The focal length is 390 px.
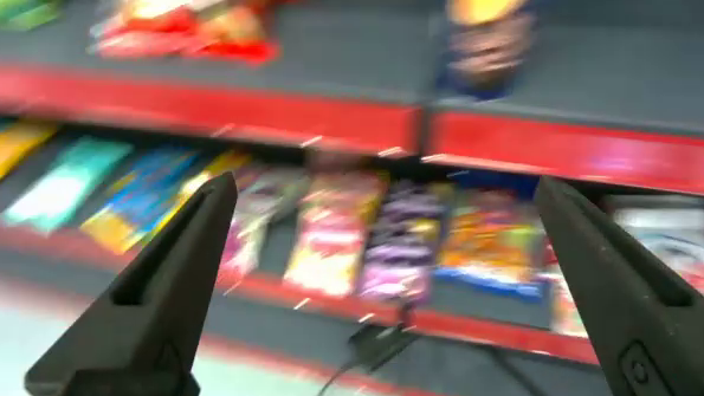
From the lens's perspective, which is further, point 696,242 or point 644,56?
point 696,242

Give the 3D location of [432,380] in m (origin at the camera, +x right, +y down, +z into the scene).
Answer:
(0.194, 0.439, 0.925)

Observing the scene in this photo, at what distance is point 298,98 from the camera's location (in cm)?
33.4

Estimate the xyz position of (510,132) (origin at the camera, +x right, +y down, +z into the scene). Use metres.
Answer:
(0.122, -0.050, 0.297)

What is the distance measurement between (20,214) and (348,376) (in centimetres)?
81.4

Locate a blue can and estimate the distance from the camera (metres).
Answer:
(490, 45), 0.270 metres

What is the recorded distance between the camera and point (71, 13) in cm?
46.0

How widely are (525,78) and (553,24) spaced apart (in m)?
0.100

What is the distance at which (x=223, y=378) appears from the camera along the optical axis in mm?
1033

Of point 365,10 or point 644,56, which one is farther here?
point 365,10

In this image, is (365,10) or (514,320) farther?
(514,320)

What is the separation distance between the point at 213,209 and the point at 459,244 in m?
0.588

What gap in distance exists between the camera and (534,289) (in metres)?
0.605

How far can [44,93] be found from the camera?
1.359 ft

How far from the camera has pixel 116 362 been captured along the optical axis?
0.218ft

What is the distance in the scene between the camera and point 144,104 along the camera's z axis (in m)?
0.391

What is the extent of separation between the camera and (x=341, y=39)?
1.242 feet

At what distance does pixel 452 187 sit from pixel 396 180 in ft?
0.350
